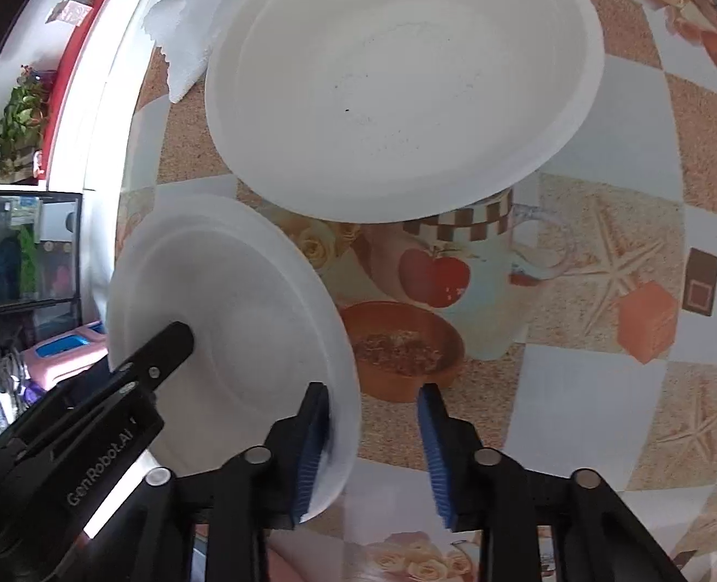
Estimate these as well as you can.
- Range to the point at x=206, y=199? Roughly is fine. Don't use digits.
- ten centimetres
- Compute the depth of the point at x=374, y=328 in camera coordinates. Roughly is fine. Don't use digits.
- thirteen centimetres
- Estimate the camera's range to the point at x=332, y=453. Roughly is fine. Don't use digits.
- nine centimetres
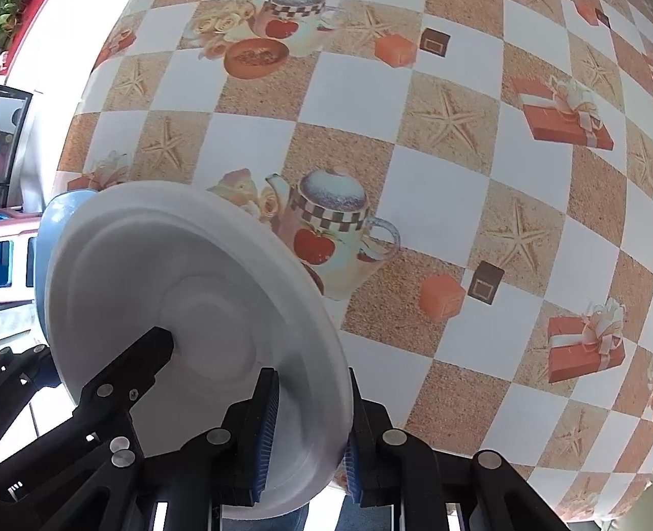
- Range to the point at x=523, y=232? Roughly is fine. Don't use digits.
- fourteen centimetres
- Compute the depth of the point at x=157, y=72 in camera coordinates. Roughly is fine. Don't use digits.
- seventeen centimetres
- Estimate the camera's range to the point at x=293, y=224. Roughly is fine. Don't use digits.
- sixteen centimetres
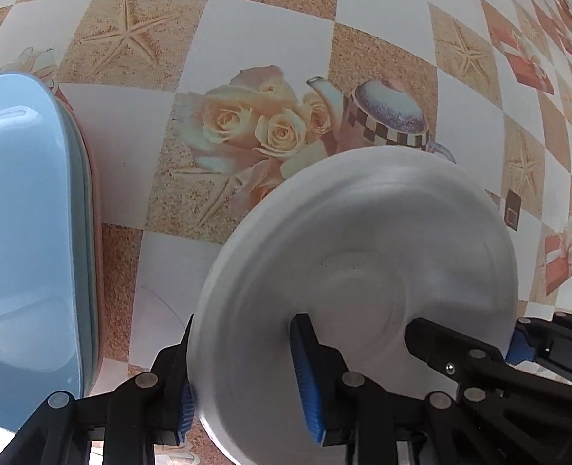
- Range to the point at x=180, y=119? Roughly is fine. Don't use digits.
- fourteen centimetres
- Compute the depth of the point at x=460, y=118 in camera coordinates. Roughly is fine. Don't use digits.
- eighteen centimetres
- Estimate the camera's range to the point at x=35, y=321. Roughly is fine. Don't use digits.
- twelve centimetres
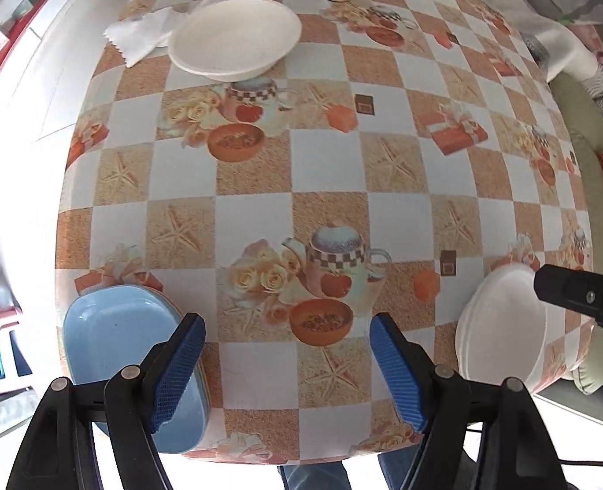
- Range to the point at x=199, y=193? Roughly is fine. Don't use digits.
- twenty-two centimetres
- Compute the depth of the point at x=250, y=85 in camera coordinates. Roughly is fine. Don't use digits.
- twenty-four centimetres
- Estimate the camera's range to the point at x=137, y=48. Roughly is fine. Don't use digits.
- twenty-one centimetres
